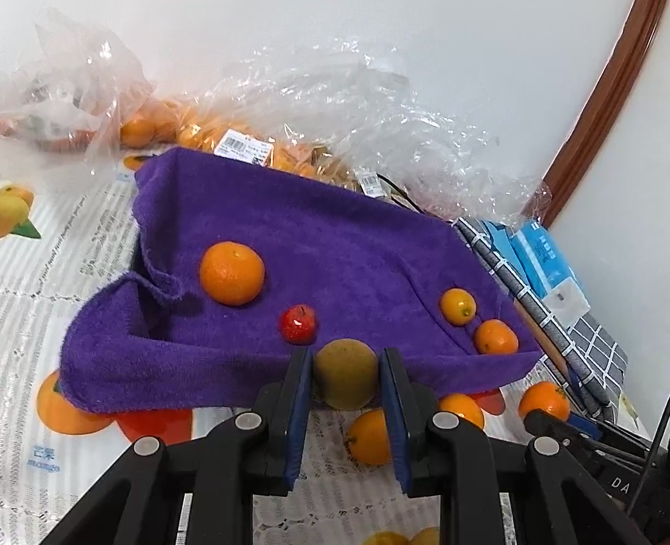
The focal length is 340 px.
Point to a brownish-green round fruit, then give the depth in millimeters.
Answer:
(347, 374), 108 millimeters

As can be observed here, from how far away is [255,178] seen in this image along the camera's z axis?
29.2 cm

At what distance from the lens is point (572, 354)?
0.295 metres

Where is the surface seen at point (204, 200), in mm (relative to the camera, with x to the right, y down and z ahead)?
(-109, -60, 263)

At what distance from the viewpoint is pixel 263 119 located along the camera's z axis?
14.36 inches

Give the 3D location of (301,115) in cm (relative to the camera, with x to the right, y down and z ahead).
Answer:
(-4.3, -19.6, 38.9)

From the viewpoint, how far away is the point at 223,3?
30.0 centimetres

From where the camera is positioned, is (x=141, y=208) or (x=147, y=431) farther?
(x=141, y=208)

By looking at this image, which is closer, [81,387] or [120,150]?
[81,387]

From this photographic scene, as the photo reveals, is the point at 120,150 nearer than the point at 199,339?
No

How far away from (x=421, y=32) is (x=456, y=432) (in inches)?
20.09

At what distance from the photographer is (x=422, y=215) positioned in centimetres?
38.3

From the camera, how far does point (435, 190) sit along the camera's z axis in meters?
0.487

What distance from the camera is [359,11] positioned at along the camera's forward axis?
35.1 cm

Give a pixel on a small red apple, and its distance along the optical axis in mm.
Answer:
[297,325], 194 mm

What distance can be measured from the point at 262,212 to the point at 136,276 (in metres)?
0.170

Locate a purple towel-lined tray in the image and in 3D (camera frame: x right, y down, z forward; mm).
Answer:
[362, 241], at (27, -31, 334)

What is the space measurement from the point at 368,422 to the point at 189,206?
0.207 m

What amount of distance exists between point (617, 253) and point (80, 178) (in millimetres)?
852

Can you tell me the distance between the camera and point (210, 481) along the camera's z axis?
0.181 ft
